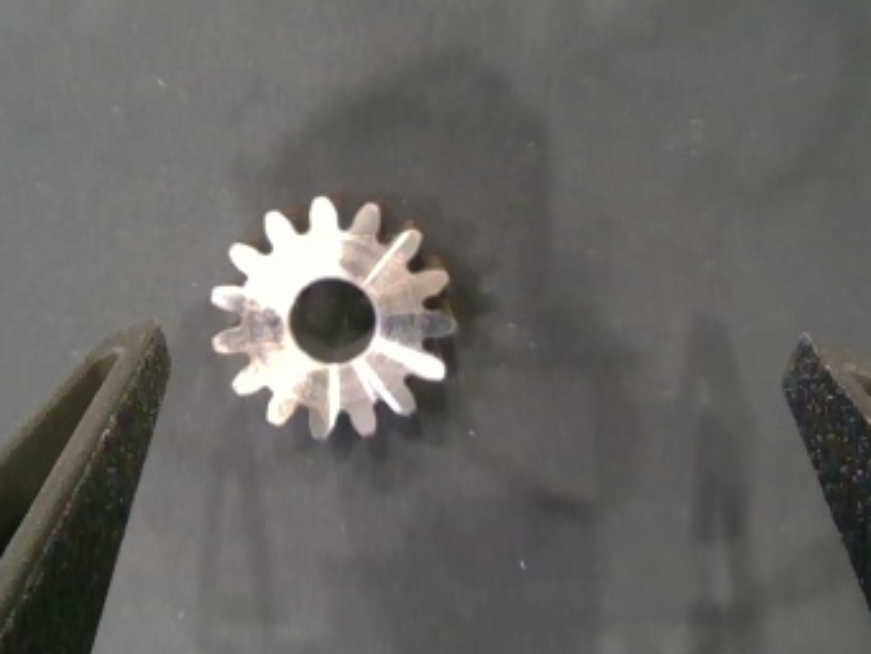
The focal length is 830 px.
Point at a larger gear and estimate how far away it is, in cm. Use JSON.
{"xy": [343, 379], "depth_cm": 16.2}
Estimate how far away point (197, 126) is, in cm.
16.3
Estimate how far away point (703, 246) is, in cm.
17.0
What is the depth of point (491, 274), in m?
0.171
